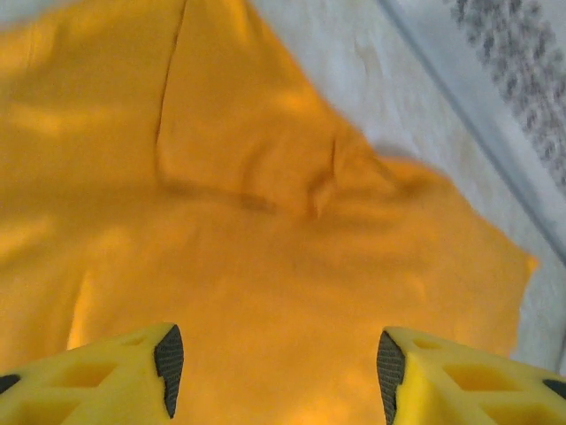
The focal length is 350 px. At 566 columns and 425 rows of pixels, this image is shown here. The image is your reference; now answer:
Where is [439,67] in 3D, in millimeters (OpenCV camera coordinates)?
(195, -177, 413)

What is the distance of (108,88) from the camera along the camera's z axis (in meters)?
0.221

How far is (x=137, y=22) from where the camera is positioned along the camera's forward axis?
229 millimetres

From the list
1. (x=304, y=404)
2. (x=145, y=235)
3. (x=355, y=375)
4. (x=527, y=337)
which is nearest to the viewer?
(x=145, y=235)

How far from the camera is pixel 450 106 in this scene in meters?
0.423

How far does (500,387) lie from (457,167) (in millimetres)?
419

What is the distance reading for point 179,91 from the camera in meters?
0.244

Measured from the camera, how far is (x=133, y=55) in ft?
0.750

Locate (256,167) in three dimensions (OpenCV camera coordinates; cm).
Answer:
(-1.7, -3.8, 28.1)

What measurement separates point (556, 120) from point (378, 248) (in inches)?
10.96

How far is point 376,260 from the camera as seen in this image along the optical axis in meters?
0.353

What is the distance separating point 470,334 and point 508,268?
12.2cm

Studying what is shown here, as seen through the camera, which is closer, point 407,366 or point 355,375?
point 407,366

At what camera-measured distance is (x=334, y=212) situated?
12.79 inches

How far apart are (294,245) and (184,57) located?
17.0 centimetres

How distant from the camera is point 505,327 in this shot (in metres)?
0.489

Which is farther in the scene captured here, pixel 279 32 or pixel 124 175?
pixel 279 32

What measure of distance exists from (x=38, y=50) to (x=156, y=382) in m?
0.217

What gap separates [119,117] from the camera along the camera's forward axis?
22.5 centimetres

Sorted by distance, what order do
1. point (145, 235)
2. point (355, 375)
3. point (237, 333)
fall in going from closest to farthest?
1. point (145, 235)
2. point (237, 333)
3. point (355, 375)

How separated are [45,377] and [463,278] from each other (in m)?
0.466

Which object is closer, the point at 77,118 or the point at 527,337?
the point at 77,118

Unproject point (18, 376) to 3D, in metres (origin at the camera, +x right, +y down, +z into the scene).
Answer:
(-0.048, 0.030, 0.064)
